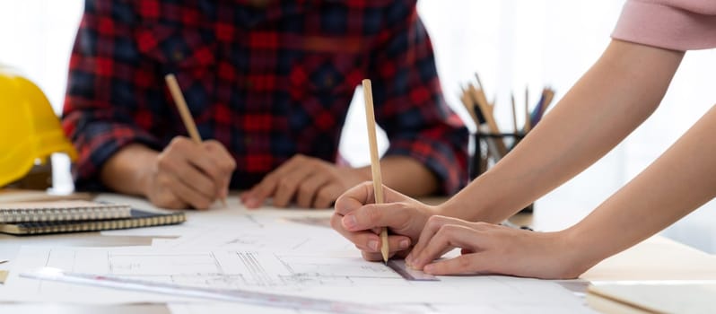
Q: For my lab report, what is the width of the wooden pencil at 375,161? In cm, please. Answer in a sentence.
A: It's about 0.7 centimetres across.
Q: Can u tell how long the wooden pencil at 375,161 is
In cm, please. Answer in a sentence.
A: I'd say 17.5 centimetres.
